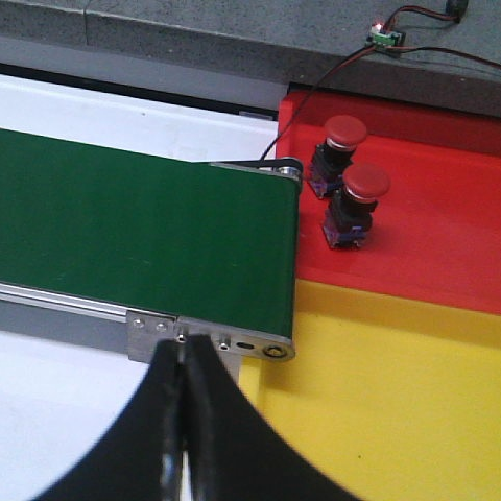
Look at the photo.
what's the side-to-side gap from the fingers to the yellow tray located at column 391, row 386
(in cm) 15.6 centimeters to the right, approximately.
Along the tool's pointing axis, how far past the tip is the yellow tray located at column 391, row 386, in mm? Approximately 230 millimeters.
